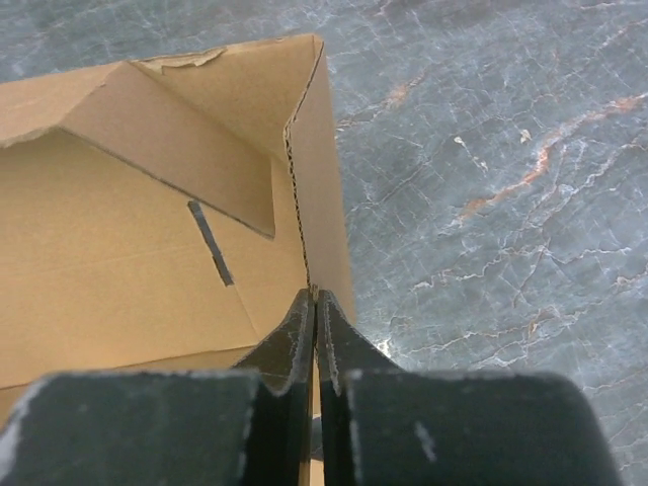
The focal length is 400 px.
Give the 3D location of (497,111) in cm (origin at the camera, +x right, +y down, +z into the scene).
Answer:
(12.8, -9.7, 28.7)

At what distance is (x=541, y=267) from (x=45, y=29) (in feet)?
1.359

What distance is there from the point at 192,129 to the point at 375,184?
6.43 inches

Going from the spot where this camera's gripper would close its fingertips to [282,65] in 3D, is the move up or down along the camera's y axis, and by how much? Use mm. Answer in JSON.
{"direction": "up", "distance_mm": 85}

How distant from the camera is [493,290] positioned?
261 millimetres

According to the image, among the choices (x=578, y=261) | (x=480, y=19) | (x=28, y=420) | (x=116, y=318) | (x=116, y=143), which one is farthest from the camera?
(x=480, y=19)

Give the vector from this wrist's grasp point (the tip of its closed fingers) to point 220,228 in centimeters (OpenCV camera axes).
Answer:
(-4.9, -2.9, 5.0)

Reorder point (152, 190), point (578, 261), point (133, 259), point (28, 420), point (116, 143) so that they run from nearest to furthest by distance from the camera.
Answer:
1. point (28, 420)
2. point (116, 143)
3. point (152, 190)
4. point (133, 259)
5. point (578, 261)

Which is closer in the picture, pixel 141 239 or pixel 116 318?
pixel 141 239

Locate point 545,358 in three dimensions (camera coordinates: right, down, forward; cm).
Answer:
(14.3, 7.4, 25.1)

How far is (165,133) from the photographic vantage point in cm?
12.3

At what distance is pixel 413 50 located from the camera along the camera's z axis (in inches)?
11.79

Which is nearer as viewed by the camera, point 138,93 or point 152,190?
point 138,93

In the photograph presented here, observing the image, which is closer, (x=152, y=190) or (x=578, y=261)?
(x=152, y=190)

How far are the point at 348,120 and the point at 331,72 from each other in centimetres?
4.2

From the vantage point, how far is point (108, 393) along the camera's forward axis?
1.29 inches

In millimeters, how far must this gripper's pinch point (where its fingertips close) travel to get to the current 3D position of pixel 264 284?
80

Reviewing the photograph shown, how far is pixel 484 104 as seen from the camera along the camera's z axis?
28.9cm

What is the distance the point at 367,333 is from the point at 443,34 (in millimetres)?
232

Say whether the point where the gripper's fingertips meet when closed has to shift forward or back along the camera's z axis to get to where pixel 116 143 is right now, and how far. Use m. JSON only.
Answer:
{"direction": "back", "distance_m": 0.045}

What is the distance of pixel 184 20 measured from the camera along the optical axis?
0.310 m

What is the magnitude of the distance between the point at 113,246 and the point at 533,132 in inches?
11.19

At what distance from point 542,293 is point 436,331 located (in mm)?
75

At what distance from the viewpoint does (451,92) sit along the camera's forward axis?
29.1 centimetres

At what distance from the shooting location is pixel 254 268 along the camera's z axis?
0.710ft

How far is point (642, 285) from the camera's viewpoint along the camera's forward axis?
0.259 metres

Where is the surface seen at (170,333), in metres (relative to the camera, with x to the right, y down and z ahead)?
(-0.094, 0.056, 0.245)
